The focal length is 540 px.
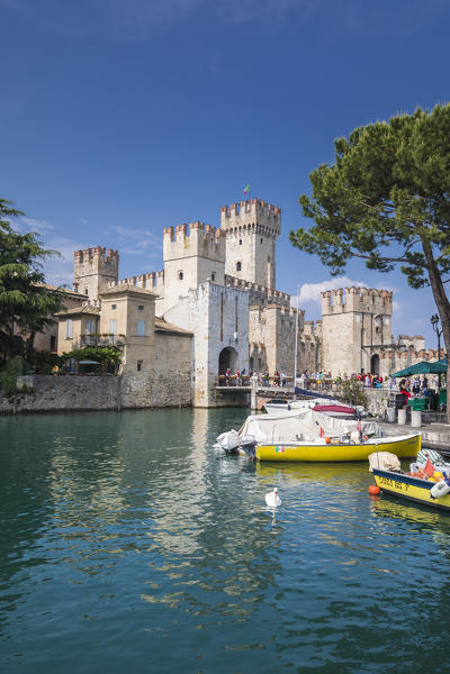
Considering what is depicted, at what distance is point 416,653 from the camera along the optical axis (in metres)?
5.45

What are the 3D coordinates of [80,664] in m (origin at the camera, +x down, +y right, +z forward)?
(3.13, -1.38, 5.14)

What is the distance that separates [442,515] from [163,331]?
97.7 feet

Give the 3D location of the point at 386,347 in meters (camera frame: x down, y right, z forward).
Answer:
(0.99, 14.88, 49.66)

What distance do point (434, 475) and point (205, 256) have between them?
38.4 meters

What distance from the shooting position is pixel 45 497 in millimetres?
11562

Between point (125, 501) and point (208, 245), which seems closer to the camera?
point (125, 501)

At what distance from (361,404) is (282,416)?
12.9 metres

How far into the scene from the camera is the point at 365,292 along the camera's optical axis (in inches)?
2004

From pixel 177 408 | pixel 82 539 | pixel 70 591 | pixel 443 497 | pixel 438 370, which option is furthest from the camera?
pixel 177 408

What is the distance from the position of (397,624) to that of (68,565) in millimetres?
4474

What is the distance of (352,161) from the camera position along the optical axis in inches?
694

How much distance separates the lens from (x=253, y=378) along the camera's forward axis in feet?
129

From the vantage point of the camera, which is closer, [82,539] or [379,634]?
[379,634]

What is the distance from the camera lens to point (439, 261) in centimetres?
1923

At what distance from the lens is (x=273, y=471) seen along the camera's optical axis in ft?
50.8

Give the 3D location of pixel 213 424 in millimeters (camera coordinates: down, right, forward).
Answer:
(4550, -616, 28109)

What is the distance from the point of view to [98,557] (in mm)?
7977

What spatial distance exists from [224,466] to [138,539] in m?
7.20

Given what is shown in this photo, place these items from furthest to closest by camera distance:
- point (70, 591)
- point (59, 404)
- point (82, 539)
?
1. point (59, 404)
2. point (82, 539)
3. point (70, 591)

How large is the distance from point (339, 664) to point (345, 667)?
0.08 m

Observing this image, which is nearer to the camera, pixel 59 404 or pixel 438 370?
pixel 438 370

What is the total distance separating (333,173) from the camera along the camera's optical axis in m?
18.6
